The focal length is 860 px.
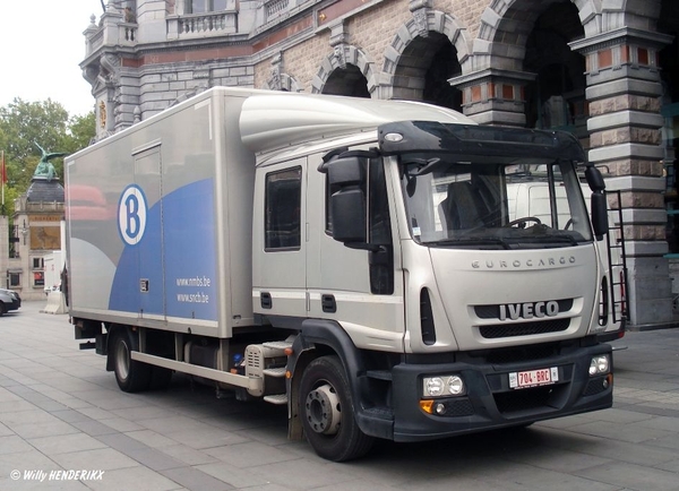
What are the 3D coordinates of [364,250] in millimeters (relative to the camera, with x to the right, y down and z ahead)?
(198, 40, 6668)

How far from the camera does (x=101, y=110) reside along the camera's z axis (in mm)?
35344

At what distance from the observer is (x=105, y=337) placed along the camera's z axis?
12.2 metres

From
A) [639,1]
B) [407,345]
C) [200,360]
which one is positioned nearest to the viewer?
[407,345]

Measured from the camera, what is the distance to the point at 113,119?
34156 mm

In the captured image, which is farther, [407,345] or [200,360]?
[200,360]

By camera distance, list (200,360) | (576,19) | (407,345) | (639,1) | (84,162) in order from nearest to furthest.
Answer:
(407,345), (200,360), (84,162), (639,1), (576,19)

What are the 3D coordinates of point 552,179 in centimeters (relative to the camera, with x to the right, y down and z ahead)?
(179, -55, 719)

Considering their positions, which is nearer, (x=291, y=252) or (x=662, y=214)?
(x=291, y=252)

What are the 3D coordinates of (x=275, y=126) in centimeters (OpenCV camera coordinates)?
(-59, -110, 789)

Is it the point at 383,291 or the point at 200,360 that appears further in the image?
the point at 200,360

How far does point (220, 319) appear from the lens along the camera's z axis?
8227mm

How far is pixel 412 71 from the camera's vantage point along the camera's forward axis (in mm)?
21969

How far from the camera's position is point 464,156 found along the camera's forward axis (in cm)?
671

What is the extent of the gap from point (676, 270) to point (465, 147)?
1192cm

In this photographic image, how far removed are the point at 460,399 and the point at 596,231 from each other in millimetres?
2114

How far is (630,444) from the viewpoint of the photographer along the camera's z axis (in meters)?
7.48

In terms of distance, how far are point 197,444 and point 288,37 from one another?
20861mm

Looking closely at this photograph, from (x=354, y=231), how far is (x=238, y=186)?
2288 millimetres

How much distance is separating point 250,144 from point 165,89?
24.8m

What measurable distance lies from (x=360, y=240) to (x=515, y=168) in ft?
4.95

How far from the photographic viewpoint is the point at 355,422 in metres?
6.68

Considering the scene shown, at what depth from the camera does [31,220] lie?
48094 mm
